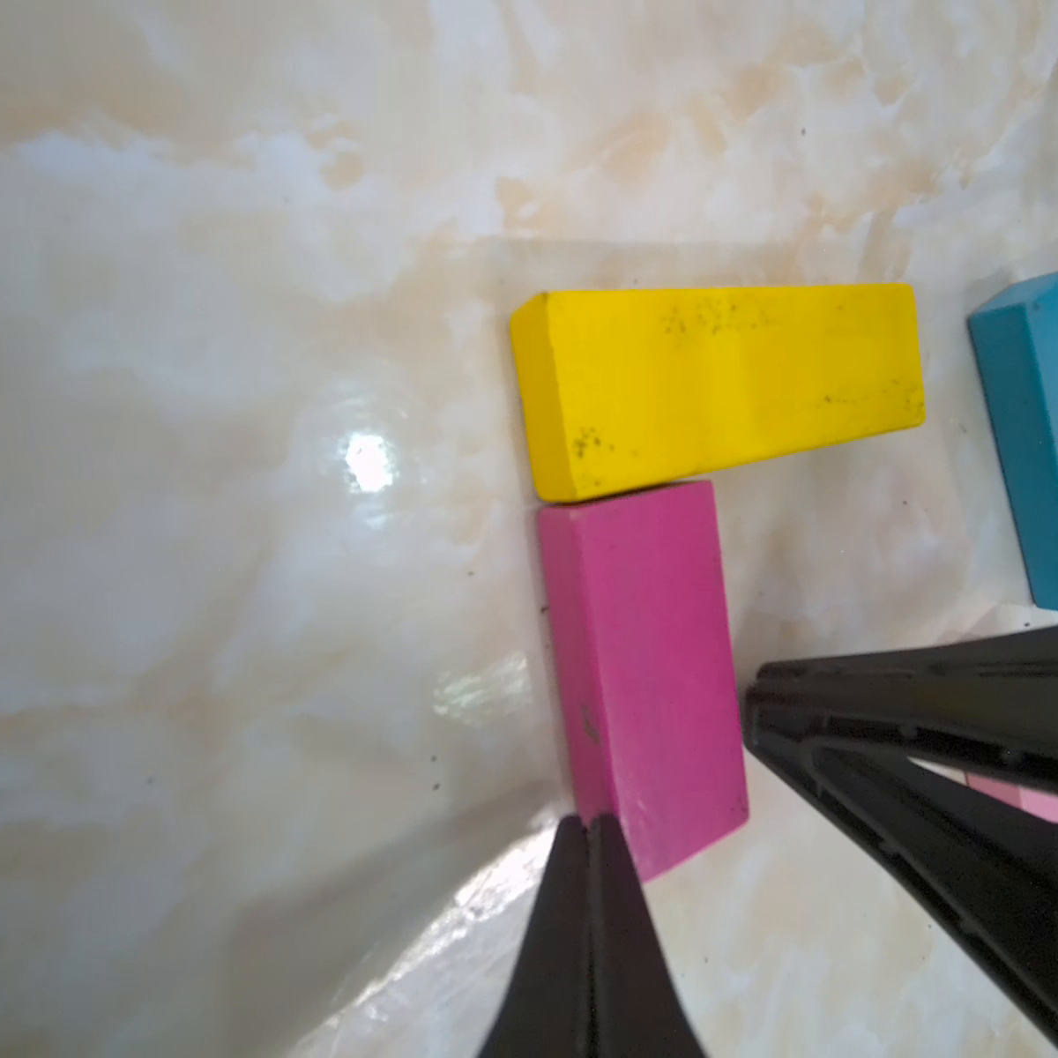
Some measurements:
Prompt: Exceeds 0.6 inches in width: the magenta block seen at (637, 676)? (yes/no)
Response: Yes

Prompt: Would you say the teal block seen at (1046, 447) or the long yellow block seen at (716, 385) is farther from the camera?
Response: The teal block, I'd say.

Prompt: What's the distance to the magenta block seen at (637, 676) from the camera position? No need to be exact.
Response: 10 centimetres from the camera.

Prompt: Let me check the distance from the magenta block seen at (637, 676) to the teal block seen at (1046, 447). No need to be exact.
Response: Just about 14 centimetres.

